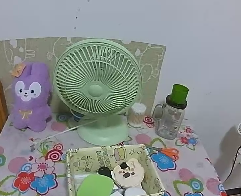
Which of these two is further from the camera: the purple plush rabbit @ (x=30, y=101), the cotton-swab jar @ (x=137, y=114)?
the cotton-swab jar
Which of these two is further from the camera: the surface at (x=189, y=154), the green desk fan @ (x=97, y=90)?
the surface at (x=189, y=154)
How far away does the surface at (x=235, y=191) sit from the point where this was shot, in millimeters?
1331 mm
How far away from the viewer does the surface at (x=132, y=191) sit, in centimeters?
42.6 cm
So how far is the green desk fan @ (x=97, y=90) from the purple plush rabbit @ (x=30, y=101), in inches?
10.0 in
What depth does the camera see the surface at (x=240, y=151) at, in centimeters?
78.4 cm
